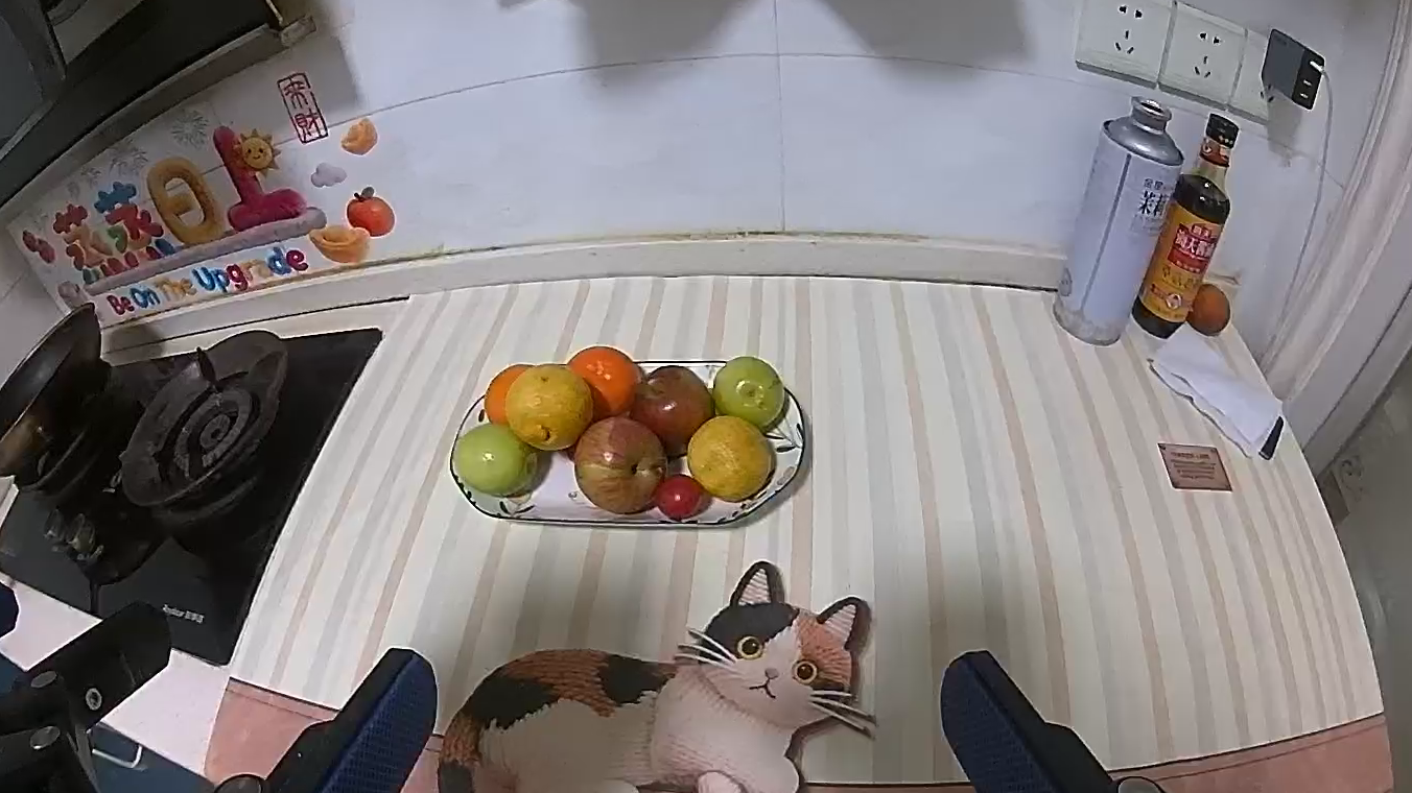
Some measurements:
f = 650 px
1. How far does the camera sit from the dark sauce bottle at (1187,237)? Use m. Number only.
0.439
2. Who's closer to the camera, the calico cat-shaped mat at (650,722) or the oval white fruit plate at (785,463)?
calico cat-shaped mat
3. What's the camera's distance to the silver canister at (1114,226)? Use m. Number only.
0.439
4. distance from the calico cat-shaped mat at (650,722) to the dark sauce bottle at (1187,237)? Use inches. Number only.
24.6
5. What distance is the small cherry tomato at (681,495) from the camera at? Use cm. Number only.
43.7
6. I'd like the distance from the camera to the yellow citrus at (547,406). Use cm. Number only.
43.1
